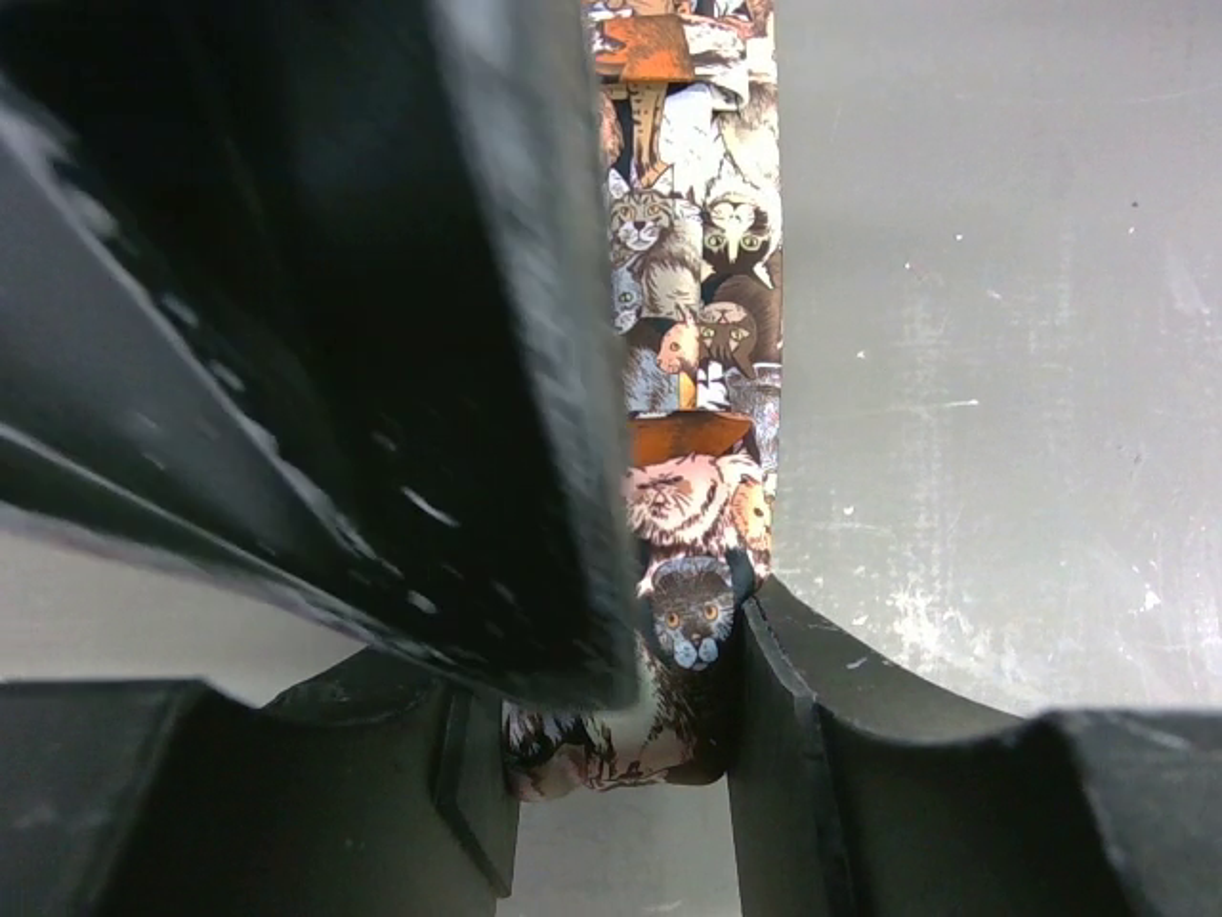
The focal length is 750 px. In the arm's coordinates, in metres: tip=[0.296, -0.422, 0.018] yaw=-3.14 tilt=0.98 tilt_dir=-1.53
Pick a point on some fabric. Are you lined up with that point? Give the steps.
Fabric: at (684, 67)
Spot straight below the gripper: (625, 555)
Gap right in the image ≈ 0.011 m
Gap up in the image ≈ 0.078 m
Image right, in the arm's axes = (cos(yaw), sin(yaw)) = (cos(-3.14), sin(-3.14)) = (-1.000, -0.002)
Image up, in the arm's axes = (-sin(yaw), cos(yaw)) = (0.002, -1.000)
Move = gap right × image right + gap up × image up = 0.011 × (-1.000, -0.002) + 0.078 × (0.002, -1.000) = (-0.011, -0.078) m
New position = tip + move = (0.296, -0.422) + (-0.011, -0.078) = (0.285, -0.500) m
Distance to move = √((-0.011)² + (-0.078)²) = 0.079 m
Lined up (within 0.02 m)? 0.079 ≥ 0.02, so no
